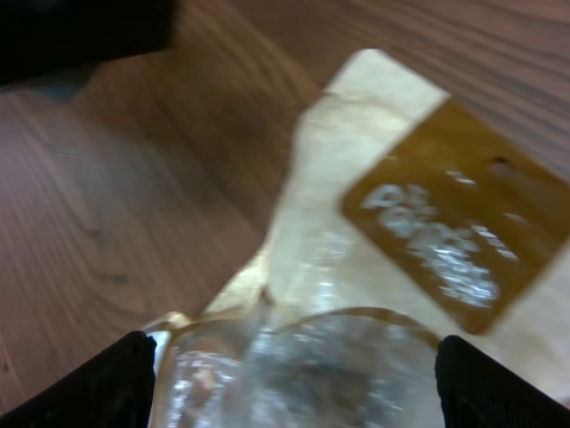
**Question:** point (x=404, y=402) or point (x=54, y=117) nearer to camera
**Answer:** point (x=404, y=402)

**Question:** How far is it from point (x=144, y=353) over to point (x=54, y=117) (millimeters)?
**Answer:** 275

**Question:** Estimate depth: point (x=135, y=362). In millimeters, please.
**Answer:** 84

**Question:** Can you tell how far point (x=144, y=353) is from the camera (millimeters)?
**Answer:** 88

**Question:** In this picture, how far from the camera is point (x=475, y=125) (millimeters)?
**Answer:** 146

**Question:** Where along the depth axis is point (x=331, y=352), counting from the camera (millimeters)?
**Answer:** 141

